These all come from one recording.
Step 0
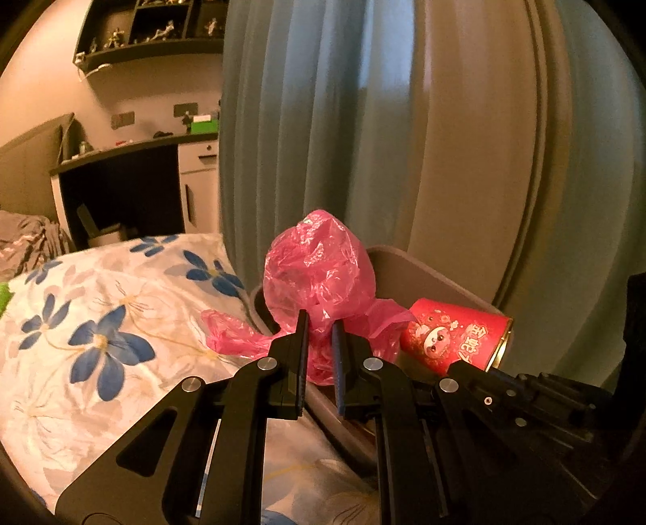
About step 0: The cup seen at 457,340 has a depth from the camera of 14.4 cm.
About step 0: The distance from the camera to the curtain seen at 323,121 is 48.3 cm.
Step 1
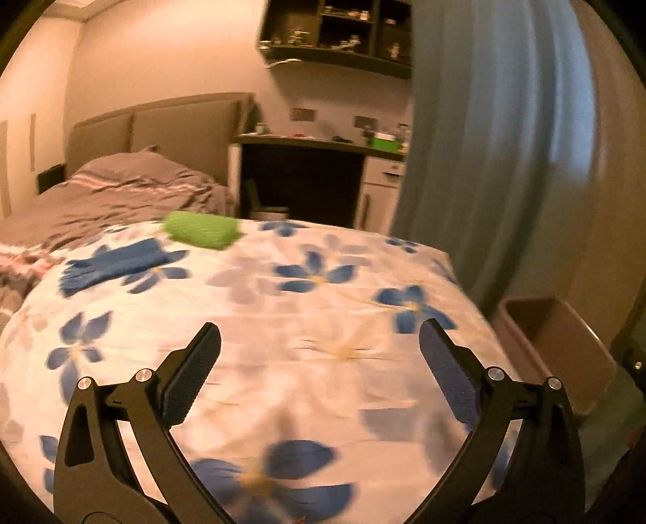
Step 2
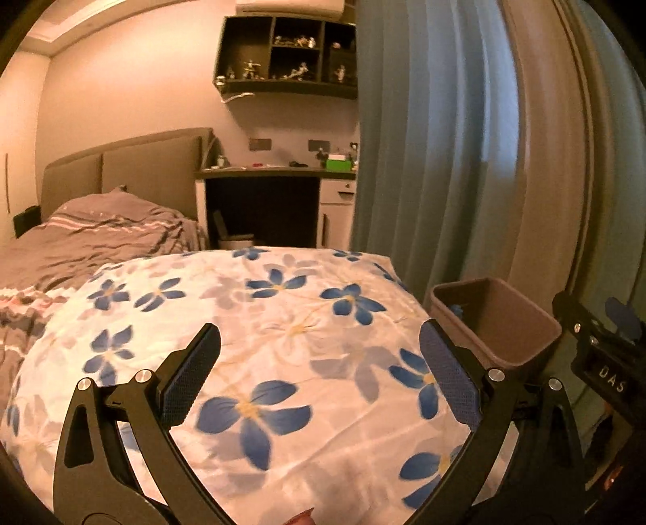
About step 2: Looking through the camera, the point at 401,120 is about 87.6 cm away.
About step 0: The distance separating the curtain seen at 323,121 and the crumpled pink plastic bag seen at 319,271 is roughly 47.9 cm.
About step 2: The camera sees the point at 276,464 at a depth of 14.3 cm.
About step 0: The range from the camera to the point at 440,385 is 6.2 cm.
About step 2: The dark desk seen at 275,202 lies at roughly 161.5 cm from the camera.
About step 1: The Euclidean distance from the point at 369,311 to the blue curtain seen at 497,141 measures 68.9 cm.
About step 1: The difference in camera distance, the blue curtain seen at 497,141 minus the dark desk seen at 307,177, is -94.6 cm.
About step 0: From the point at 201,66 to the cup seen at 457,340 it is 190.8 cm.
